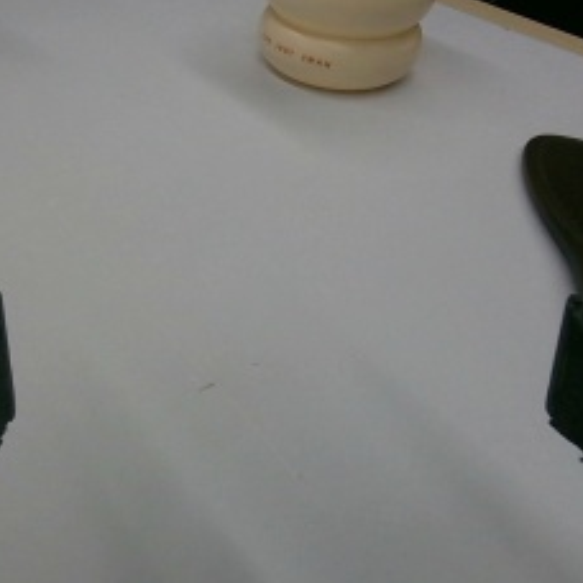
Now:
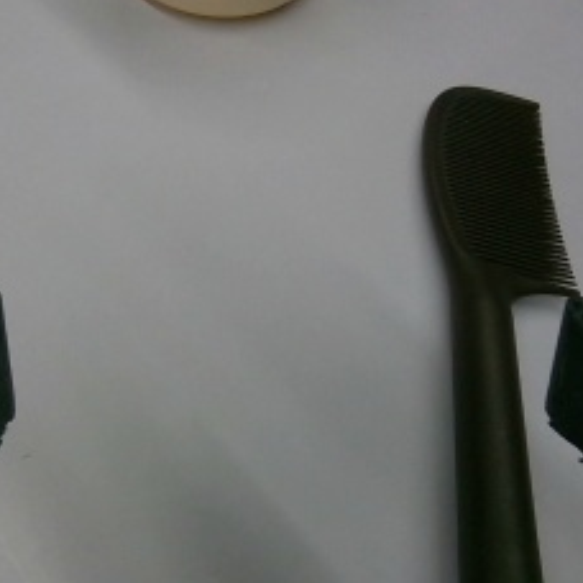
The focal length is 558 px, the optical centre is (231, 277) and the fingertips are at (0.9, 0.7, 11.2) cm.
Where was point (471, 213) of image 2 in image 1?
[578, 213]
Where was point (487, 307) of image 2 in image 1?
out of view
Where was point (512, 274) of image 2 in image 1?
out of view
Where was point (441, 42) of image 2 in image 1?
[521, 108]
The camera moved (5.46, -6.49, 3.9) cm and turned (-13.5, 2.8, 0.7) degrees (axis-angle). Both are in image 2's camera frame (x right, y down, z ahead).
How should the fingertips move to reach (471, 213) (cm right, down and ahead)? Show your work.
Match in image 1: (578, 213)
Lens distortion: small
With the camera's turn undone = (578, 213) rotated by (13.5, -2.8, -0.7) degrees = (558, 73)
Parallax in y = 73 - 213 = -140 px
Pixels from centre = 73 - 277 = -204 px
Depth = (focal length · move down - pixels from centre · move ahead) / parallax = (558 · (-6.49) - (-204) · 3.9) / (-140) = (-3621.42 - (-795.6)) / (-140) = -2825.82 / (-140) = 20.2 cm
Right of the camera = (x - centre x) · depth / focal length = (471 - 231) · 20.2 / 558 = 8.7 cm
Down from the camera = (y - centre y) · depth / focal length = (213 - 277) · 20.2 / 558 = -2.3 cm
Offset = (right, down, depth) - fingertips = (8.7, -2.3, 20.2) - (0.9, 0.7, 11.2) = (7.8, -3.0, 9.0) cm
Between the fingers? no
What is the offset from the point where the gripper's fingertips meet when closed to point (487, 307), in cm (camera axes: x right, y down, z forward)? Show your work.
Match in image 1: out of view, so can't triangulate
Depth by eye ≈ 17.5 cm
Right of the camera = (x - centre x) · depth / focal length = (487 - 231) · 17.5 / 558 = 8.0 cm
Down from the camera = (y - centre y) · depth / focal length = (307 - 277) · 17.5 / 558 = 0.9 cm
Offset = (right, down, depth) - fingertips = (8.0, 0.9, 17.5) - (0.9, 0.7, 11.2) = (7.1, 0.2, 6.3) cm
Between the fingers? no
